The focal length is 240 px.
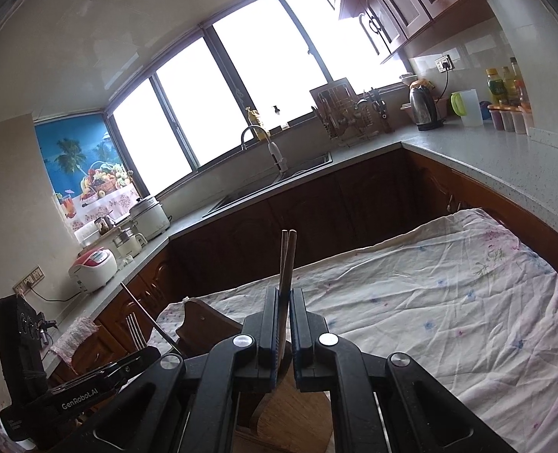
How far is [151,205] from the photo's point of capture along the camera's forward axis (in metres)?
1.65

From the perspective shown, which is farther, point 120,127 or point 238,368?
point 120,127

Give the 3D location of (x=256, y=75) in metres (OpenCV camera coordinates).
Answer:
(-0.179, -1.199, 1.593)

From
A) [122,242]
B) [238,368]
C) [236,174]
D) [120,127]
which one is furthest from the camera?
[120,127]

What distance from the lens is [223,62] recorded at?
5.134 ft

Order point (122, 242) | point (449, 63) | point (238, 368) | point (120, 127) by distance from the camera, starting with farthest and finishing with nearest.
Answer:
point (120, 127) → point (122, 242) → point (449, 63) → point (238, 368)

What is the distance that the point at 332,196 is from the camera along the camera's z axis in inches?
44.19

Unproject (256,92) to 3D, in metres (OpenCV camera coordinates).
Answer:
(-0.181, -1.064, 1.647)

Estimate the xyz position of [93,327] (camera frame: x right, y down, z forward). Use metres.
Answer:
(-0.809, 0.432, 0.715)

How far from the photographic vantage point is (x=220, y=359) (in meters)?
0.06

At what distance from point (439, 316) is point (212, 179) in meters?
1.83

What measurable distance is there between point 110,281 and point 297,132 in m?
1.53

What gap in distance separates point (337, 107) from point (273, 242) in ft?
2.92

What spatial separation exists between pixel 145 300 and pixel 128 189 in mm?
1404

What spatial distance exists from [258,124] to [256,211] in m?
0.74

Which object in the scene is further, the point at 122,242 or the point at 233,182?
the point at 233,182

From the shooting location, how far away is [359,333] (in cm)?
28.3

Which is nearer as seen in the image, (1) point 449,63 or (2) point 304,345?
(2) point 304,345

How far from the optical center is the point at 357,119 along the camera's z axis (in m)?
1.28

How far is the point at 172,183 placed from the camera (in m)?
2.09

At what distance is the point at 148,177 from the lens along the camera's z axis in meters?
2.11

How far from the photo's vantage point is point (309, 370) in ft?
0.21

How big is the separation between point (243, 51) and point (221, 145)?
84.6cm
